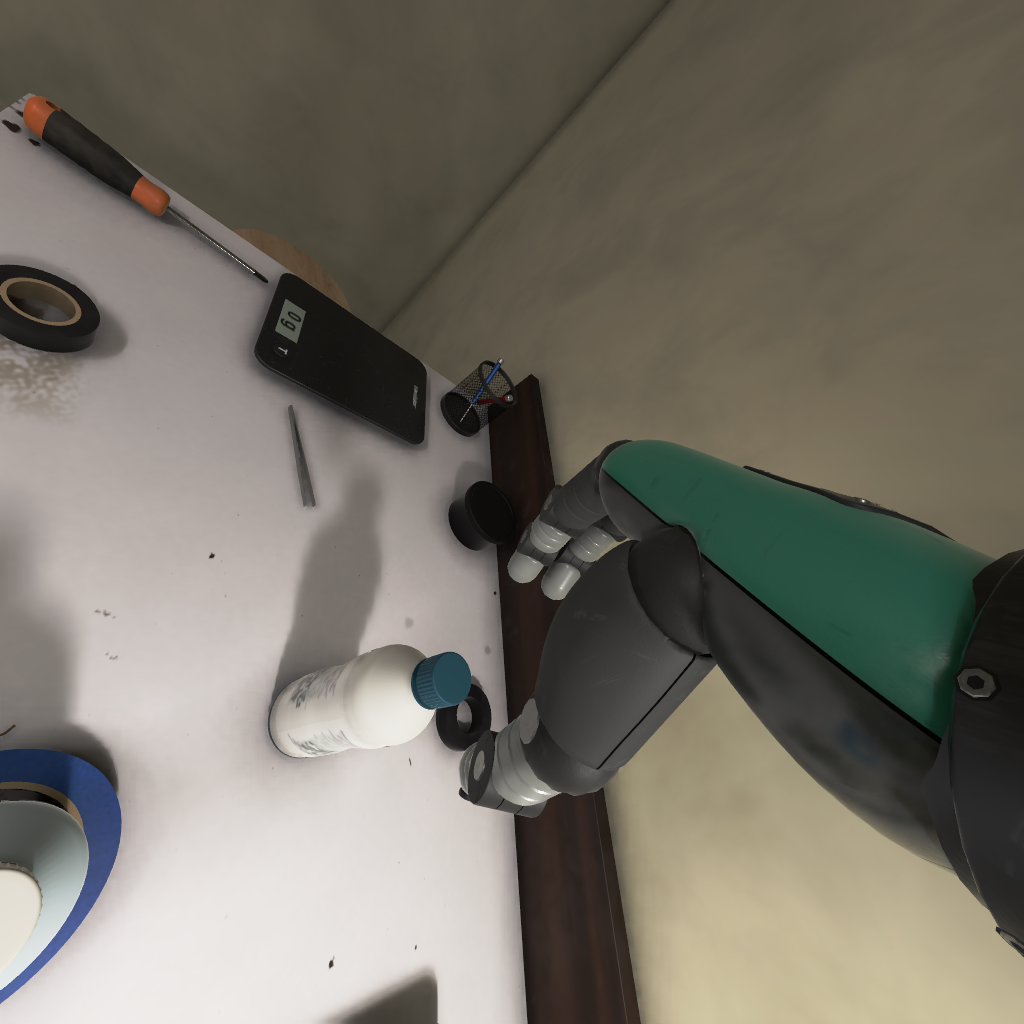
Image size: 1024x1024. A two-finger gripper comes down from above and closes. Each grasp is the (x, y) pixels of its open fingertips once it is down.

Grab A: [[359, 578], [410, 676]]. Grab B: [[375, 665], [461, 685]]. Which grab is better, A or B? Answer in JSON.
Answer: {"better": "B", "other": "finger_hits_object"}

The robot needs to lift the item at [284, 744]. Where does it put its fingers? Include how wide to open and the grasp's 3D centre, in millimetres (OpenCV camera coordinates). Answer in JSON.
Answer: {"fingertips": [[421, 629], [421, 751]], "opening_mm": 71, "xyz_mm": [-57, 110, 258]}

